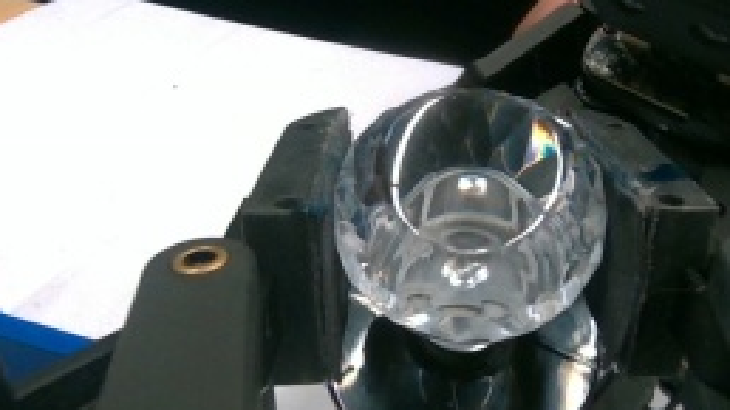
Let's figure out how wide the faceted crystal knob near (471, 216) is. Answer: Measured across, the faceted crystal knob near (471, 216) comes to 4 cm.
